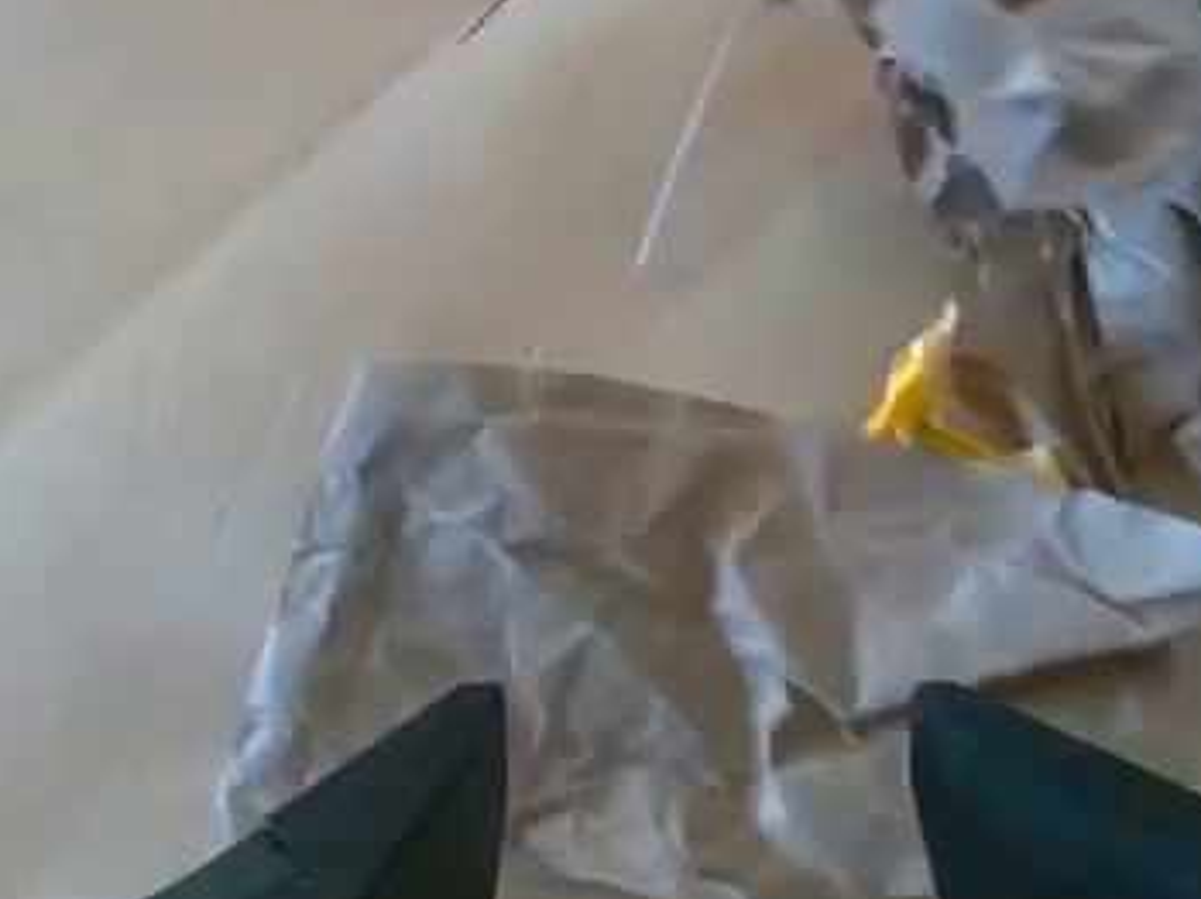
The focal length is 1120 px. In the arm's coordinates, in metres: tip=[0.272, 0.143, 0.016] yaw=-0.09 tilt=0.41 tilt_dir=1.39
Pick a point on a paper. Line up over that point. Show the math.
Paper: at (705, 564)
Spot straight below the gripper: (692, 718)
Error right in the picture ≈ 0.001 m
Error up in the picture ≈ 0.017 m
Picture right, in the arm's axes = (cos(yaw), sin(yaw)) = (cos(-0.09), sin(-0.09)) = (0.996, -0.090)
Picture up, in the arm's axes = (-sin(yaw), cos(yaw)) = (0.090, 0.996)
Move = error right * picture right + error up * picture up = 0.001 * (0.996, -0.090) + 0.017 * (0.090, 0.996) = (0.003, 0.017) m
New position = tip + move = (0.272, 0.143) + (0.003, 0.017) = (0.275, 0.160) m
Length of the move = sqrt(0.003^2 + 0.017^2) = 0.017 m
Lined up to begin with (within 0.02 m)? 0.017 < 0.02, so yes
